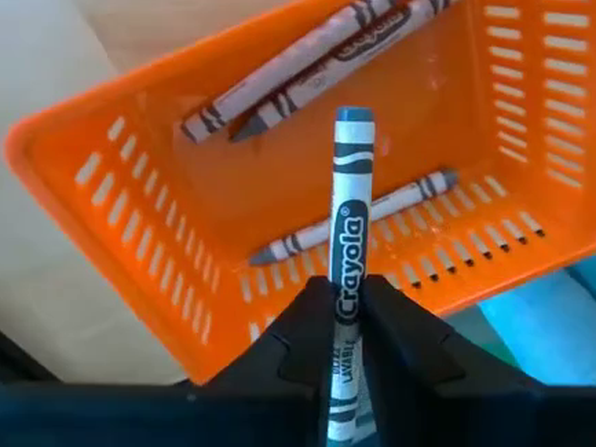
Looking at pixel [556, 3] and pixel [310, 92], the one further back is pixel [310, 92].
The estimated distance from pixel [164, 369] to pixel [414, 63] is 18.7 cm.
As far as I can tell, pixel [164, 369] is 23.1 cm from the camera.
The camera is separated from pixel [414, 63] by 16.4 cm.
The depth of pixel [519, 11] is 13.6 cm.
Depth-wise, of pixel [267, 173] and pixel [346, 369], the nearer is pixel [346, 369].
The direct distance between pixel [519, 11] and pixel [310, 92] works out to 7.1 cm.
